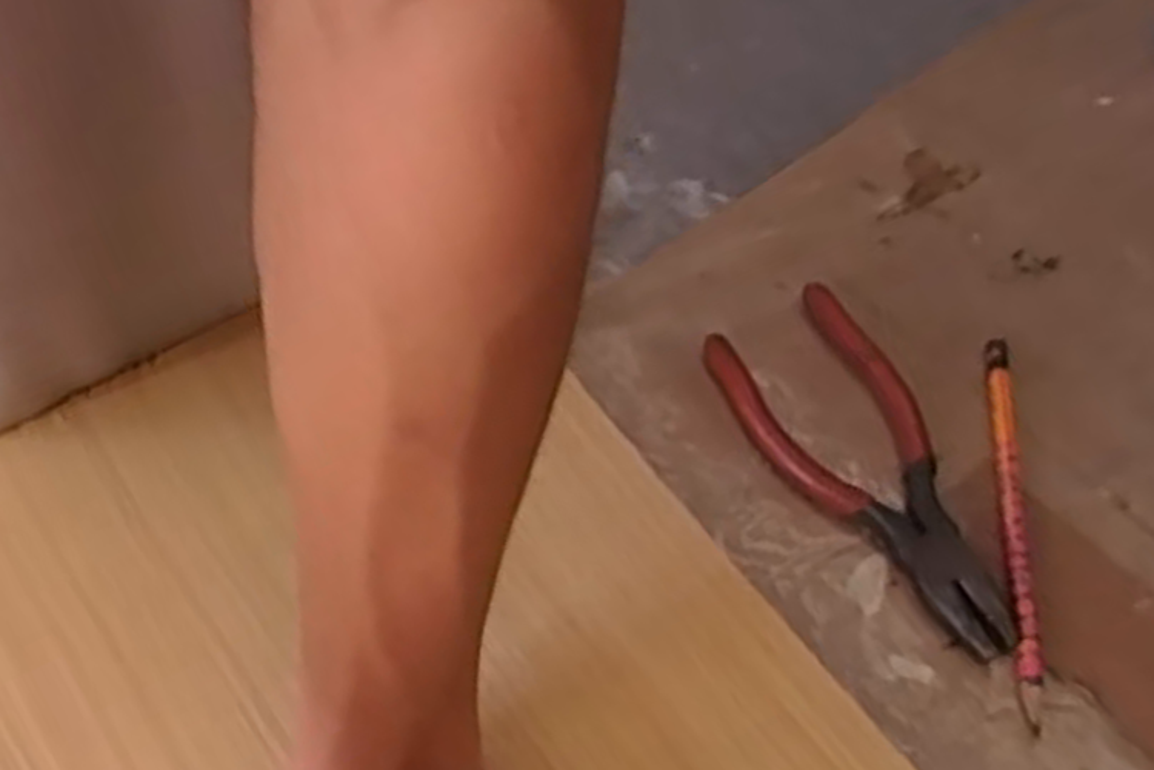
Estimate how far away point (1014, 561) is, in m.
0.41
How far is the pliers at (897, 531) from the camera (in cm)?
42.9
